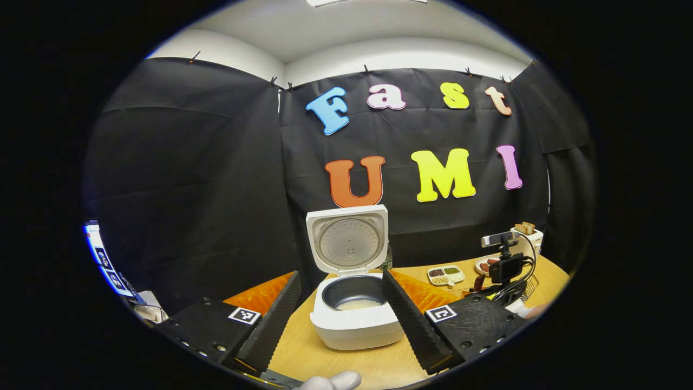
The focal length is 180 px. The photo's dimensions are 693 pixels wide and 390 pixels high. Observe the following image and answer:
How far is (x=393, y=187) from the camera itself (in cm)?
82.1

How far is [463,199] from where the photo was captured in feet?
2.47

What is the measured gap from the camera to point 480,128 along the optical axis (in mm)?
684

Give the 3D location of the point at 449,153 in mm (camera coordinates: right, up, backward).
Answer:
(537, 259, -759)

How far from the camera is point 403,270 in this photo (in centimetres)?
66.7

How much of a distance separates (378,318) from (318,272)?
712mm

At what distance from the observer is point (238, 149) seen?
656 mm

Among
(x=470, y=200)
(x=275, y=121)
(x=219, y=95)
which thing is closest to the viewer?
(x=219, y=95)

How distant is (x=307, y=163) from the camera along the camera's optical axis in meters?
0.91

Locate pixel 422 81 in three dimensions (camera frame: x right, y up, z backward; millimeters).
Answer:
(470, 802, -755)

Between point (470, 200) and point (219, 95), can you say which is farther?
point (470, 200)

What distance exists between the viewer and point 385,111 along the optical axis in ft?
2.68

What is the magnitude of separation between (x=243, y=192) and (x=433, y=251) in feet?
3.25

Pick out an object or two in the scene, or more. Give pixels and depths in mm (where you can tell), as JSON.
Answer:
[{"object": "rice cooker", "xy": [354, 303], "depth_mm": 442}, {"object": "wooden table", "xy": [303, 346]}, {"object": "stand", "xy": [504, 265]}]

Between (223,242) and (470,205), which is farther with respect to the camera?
(470,205)

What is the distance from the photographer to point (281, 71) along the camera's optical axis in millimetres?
1044

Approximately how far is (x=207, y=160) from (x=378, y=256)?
759 millimetres

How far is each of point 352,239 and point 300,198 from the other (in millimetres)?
515
